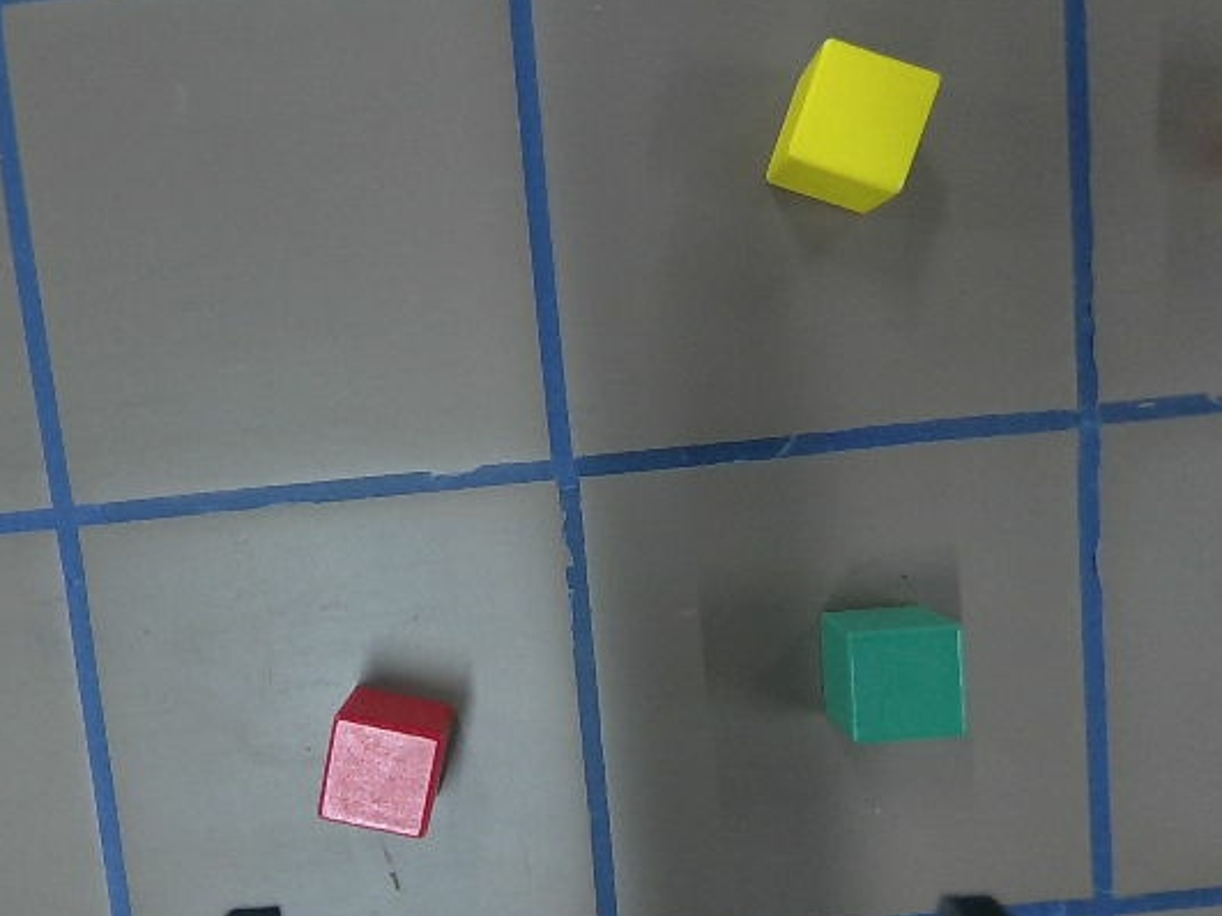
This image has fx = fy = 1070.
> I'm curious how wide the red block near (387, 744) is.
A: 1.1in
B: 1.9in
B
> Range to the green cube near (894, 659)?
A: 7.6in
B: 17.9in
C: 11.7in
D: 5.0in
B
